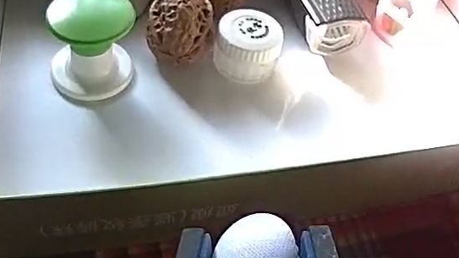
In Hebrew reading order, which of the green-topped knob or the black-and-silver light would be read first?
The black-and-silver light
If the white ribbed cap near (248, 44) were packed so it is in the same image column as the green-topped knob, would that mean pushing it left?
Yes
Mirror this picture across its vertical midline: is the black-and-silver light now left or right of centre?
Left
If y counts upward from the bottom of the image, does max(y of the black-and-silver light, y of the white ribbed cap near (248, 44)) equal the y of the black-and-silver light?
Yes
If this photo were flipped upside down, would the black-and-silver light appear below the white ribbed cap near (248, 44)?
Yes
